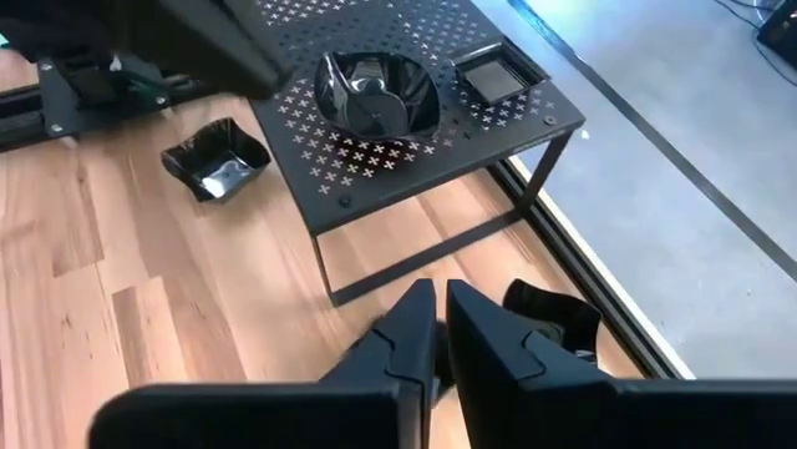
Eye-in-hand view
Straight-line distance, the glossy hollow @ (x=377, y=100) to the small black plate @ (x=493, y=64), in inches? Just about 4.5 inches.
